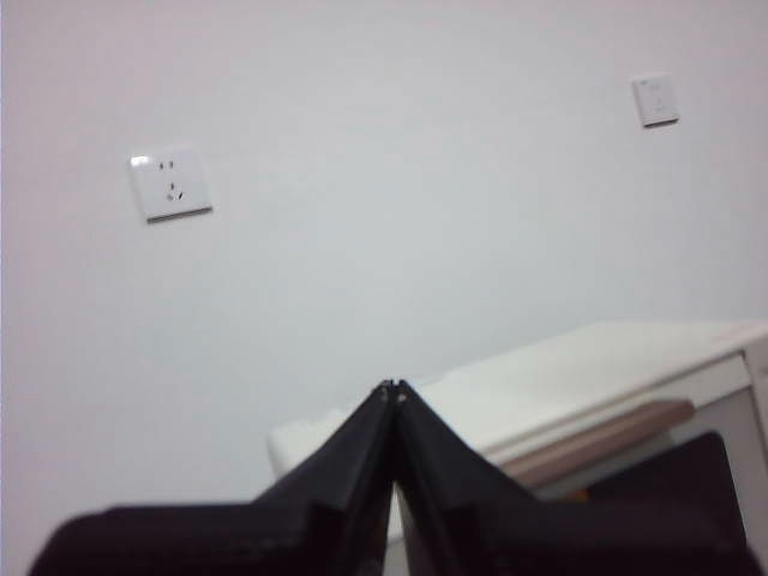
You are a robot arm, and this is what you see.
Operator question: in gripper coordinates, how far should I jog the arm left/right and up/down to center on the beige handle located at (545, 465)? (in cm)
Aligning the claw with the beige handle located at (545, 465) in the end effector's frame takes 7.6 cm to the right and 11.0 cm down.
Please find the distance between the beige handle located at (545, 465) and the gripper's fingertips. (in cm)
The separation between the fingertips and the beige handle located at (545, 465) measures 18.2 cm.
